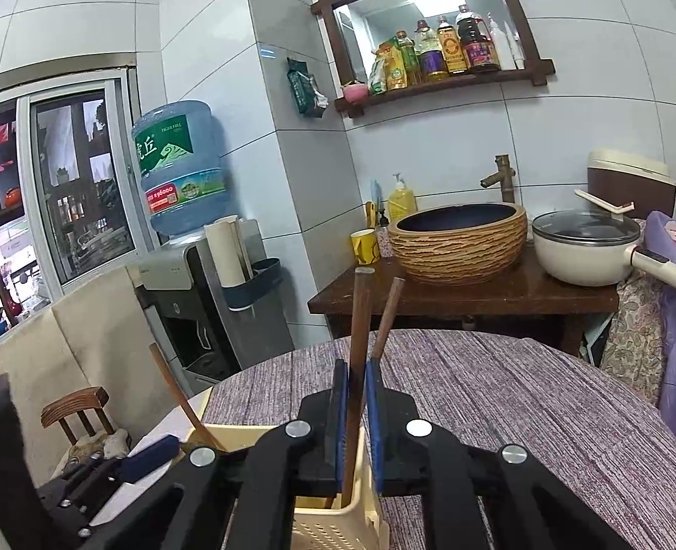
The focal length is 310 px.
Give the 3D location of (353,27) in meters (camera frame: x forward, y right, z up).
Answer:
(0.902, 0.043, 0.943)

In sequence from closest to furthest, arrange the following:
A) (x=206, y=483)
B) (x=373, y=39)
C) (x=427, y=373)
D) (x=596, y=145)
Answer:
(x=206, y=483) → (x=427, y=373) → (x=596, y=145) → (x=373, y=39)

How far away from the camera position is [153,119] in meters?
0.661

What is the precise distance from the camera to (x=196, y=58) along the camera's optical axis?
79.4cm

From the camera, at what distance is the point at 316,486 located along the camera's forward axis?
0.066 meters

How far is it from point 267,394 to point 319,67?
3.473 ft

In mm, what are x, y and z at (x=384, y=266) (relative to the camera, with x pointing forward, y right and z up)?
(981, 146, 28)

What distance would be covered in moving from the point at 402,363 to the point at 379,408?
16.31 inches

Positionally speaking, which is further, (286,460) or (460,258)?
(460,258)

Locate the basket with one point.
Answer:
[341, 543]

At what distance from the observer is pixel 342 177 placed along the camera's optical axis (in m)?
1.050

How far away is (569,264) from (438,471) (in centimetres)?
62.8

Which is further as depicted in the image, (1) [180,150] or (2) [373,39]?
(2) [373,39]

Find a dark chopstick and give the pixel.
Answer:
[359, 336]

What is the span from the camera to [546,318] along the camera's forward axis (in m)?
0.588

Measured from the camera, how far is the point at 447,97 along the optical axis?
864mm

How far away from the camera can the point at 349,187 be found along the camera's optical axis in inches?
42.87

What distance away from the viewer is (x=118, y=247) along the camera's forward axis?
0.865 meters

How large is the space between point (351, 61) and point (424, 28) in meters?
0.313
